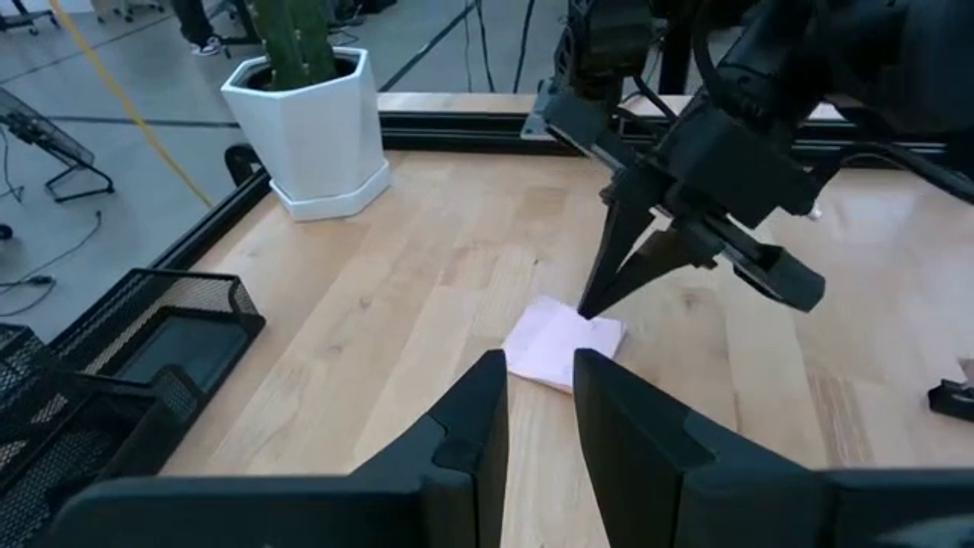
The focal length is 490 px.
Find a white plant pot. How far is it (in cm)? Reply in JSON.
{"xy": [309, 127], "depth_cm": 45.0}
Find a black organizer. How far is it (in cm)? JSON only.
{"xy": [107, 393], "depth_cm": 32.3}
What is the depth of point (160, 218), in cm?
220.6
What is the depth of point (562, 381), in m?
0.34
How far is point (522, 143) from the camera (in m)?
0.57
